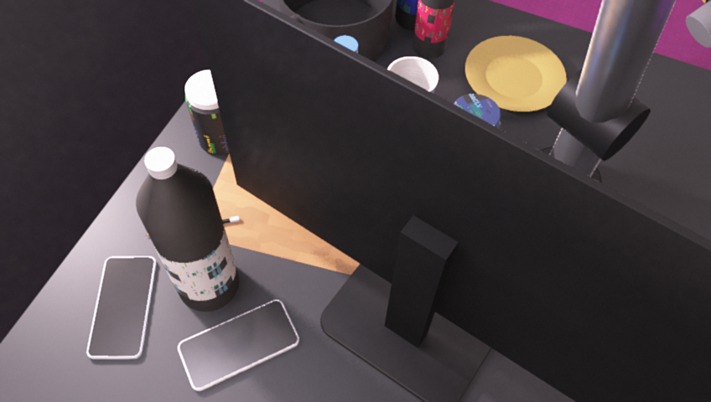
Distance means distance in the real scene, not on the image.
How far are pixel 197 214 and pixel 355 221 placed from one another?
7.28 inches

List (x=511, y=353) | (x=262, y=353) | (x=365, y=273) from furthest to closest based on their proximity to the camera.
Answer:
1. (x=365, y=273)
2. (x=262, y=353)
3. (x=511, y=353)

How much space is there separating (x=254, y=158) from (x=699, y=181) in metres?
0.721

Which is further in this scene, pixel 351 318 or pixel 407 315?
pixel 351 318

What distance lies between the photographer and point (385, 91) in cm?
57.3

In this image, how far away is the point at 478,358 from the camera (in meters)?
0.895

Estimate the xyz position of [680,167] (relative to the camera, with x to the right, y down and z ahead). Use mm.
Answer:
(530, -54, 1081)

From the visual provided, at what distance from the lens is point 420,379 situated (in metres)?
0.878

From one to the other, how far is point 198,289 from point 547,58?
0.735 meters

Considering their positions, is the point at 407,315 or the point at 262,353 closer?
the point at 407,315

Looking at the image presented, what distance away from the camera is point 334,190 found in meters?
0.768

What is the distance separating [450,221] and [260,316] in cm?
37.1

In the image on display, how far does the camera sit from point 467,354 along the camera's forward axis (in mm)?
897

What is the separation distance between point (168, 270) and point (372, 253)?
10.22 inches

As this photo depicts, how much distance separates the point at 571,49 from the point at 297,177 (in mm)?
669

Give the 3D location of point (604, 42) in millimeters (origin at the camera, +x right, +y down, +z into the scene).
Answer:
(270, -173, 720)

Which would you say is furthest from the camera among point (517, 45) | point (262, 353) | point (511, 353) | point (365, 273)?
point (517, 45)

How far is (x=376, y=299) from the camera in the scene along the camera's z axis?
3.071 ft

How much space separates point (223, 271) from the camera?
0.866m

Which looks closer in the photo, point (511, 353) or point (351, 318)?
point (511, 353)

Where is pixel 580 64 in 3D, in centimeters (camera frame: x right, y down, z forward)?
(40.6, -24.6, 119.5)

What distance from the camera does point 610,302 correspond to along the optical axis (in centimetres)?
60.0

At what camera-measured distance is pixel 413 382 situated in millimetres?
876
